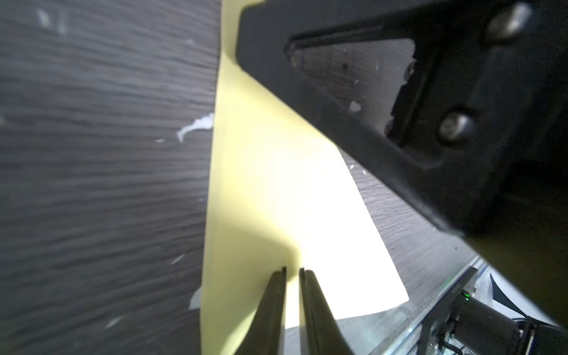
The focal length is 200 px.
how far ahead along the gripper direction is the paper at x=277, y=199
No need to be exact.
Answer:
1 cm
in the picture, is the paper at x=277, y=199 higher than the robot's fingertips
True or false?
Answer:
True
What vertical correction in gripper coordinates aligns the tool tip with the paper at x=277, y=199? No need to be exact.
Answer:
Up 4 cm
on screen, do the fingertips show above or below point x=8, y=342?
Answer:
Above
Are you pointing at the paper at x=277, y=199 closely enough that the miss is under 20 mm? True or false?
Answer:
False
